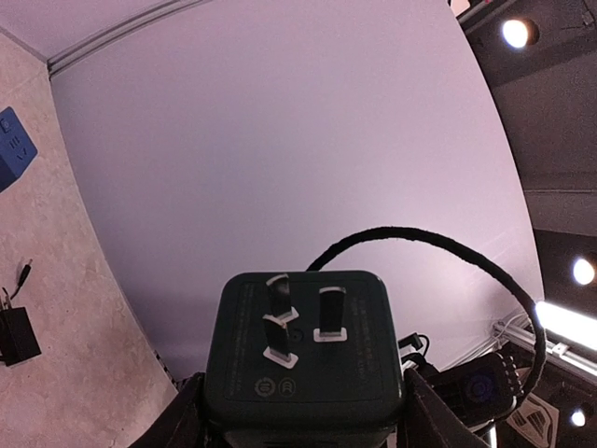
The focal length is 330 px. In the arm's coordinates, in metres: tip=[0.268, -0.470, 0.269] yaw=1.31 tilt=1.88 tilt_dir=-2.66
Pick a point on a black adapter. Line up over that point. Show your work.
Black adapter: pixel (303, 372)
Going straight down, the gripper lands: left of the image
Gap right in the image ~ -0.006 m (measured parallel to the ground, though from here the point appears right of the landing spot)
Gap up in the image ~ -0.017 m
Image right, in the arm's axes = (cos(yaw), sin(yaw)) = (cos(1.31), sin(1.31)) = (0.258, 0.966)
Image up, in the arm's axes = (-sin(yaw), cos(yaw)) = (-0.966, 0.258)
Move = gap right * image right + gap up * image up = -0.006 * (0.258, 0.966) + (-0.017) * (-0.966, 0.258) = (0.015, -0.010) m
Target = tip + move = (0.268, -0.470) + (0.015, -0.010) = (0.283, -0.480) m
Distance to move = sqrt(0.015**2 + (-0.010)**2) = 0.018 m
Lined up to begin with (within 0.02 m)? 0.018 < 0.02, so yes
